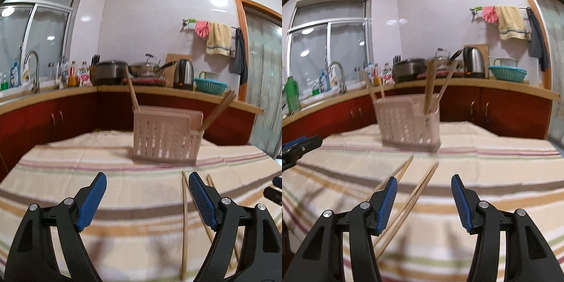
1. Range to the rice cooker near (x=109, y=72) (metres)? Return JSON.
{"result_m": 1.003}
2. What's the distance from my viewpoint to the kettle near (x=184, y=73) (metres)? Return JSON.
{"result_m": 0.787}
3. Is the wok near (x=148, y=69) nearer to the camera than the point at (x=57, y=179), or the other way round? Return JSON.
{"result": "point at (x=57, y=179)"}
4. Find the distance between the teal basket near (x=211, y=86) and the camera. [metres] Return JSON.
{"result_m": 0.848}
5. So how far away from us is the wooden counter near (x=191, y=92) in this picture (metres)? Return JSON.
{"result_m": 0.674}
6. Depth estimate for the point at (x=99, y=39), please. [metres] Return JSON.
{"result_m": 1.356}
